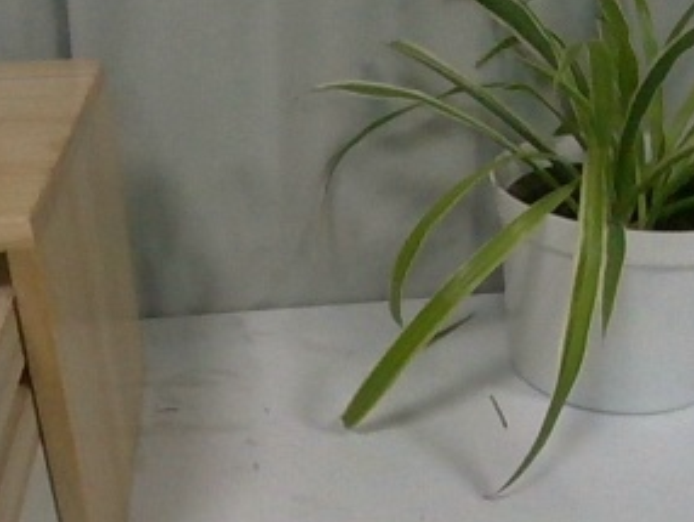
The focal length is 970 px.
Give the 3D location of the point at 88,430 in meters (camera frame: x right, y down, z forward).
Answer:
(-0.118, 0.078, 0.434)

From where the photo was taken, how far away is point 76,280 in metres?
0.44

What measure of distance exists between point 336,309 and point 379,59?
203 mm

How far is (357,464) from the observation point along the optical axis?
1.948ft

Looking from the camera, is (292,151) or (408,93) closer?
(408,93)

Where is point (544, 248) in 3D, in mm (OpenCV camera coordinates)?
(123, -6, 611)

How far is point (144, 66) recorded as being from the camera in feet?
2.21

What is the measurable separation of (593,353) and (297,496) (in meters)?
0.21

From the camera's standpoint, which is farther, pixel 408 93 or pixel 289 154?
pixel 289 154

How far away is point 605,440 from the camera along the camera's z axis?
2.011 feet

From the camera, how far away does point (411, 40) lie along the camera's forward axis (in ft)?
2.28

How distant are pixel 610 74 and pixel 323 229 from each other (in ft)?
0.83

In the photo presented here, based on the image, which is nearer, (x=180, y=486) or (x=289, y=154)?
(x=180, y=486)

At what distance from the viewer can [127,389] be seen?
1.906 ft

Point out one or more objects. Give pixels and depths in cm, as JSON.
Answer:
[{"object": "cabinet", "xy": [64, 273], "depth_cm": 41.5}]

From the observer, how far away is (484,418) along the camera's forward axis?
2.092 feet

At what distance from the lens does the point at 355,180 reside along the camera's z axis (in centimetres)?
73.9

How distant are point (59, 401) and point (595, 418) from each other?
1.240 feet
